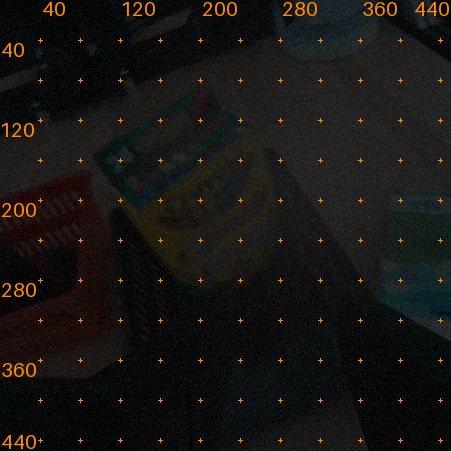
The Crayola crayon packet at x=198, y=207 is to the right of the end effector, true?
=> no
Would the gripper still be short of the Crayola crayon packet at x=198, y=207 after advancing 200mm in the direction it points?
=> no
